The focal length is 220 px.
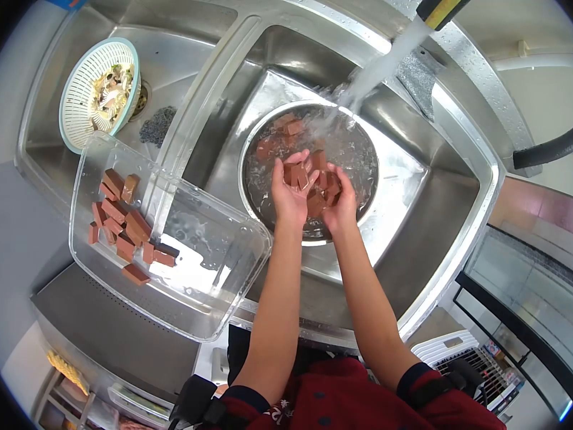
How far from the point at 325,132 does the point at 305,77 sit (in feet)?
0.495

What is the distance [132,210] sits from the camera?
10.78 inches

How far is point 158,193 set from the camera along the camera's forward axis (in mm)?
284

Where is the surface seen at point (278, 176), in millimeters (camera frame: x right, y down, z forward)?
(-14, -61, 351)

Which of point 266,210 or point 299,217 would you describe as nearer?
point 299,217

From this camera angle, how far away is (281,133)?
0.383 metres

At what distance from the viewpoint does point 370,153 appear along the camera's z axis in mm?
391

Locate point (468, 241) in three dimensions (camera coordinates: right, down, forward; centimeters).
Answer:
(39.2, 5.7, 35.3)

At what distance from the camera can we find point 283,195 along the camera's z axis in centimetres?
35.1

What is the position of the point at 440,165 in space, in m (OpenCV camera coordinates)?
(0.407, -0.132, 0.468)

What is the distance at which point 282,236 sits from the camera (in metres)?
0.348

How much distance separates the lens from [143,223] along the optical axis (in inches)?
11.06

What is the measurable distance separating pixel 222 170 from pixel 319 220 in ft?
0.782

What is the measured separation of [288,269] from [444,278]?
1.144ft

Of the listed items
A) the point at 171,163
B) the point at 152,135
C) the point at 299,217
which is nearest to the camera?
the point at 171,163

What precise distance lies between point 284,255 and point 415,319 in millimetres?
356

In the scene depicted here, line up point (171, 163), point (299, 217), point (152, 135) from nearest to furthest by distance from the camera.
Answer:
point (171, 163), point (299, 217), point (152, 135)

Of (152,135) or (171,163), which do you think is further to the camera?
(152,135)

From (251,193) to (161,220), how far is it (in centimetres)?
17.3

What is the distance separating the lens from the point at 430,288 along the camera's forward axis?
385 mm

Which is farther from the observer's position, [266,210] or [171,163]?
[266,210]

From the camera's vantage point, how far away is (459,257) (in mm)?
361

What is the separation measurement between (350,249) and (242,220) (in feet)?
0.642
